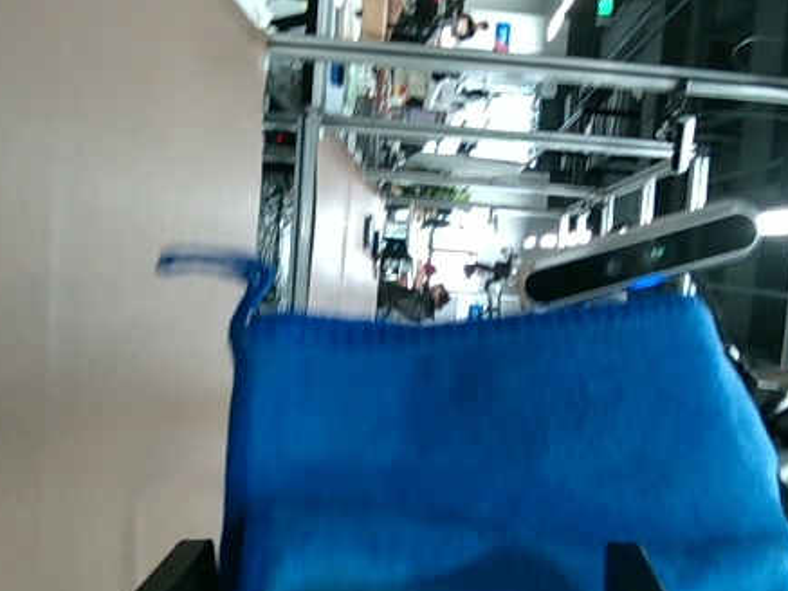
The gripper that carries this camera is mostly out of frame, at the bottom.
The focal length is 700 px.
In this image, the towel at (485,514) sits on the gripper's right.
